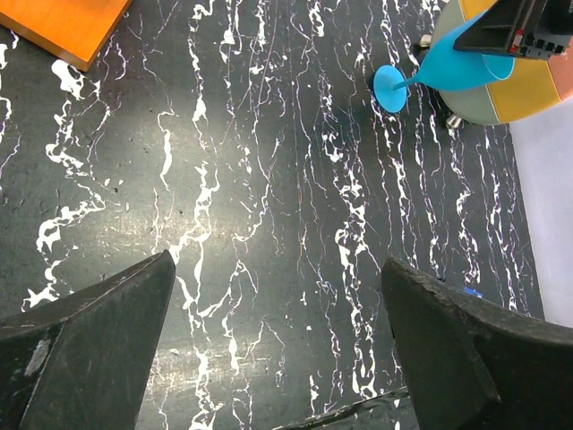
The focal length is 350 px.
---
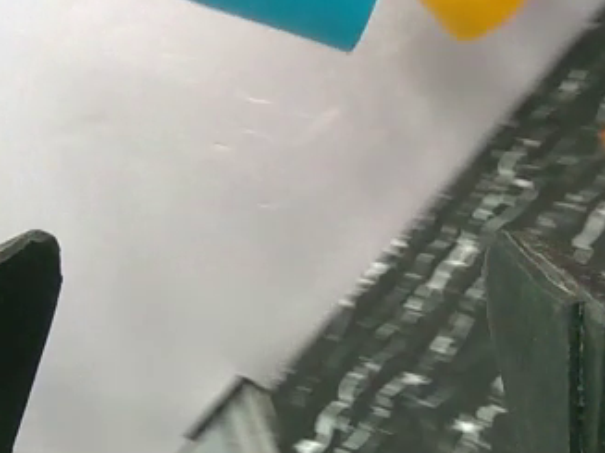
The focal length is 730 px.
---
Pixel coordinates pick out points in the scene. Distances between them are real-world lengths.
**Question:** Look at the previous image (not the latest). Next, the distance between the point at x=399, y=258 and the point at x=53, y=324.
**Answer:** 0.492 m

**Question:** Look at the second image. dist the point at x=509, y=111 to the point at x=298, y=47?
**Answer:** 0.236 m

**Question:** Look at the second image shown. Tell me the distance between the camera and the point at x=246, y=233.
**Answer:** 0.767 m

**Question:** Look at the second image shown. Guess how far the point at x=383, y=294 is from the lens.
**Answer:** 0.742 m

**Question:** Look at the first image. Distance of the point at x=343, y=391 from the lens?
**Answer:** 0.420 m

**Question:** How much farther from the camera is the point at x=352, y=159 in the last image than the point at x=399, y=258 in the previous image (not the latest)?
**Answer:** 0.252 m

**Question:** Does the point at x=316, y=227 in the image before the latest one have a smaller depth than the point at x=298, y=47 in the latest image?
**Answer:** yep

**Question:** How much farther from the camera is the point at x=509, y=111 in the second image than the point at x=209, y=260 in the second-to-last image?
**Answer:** 0.399 m

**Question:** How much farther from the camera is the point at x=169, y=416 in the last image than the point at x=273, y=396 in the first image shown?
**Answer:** 0.458 m

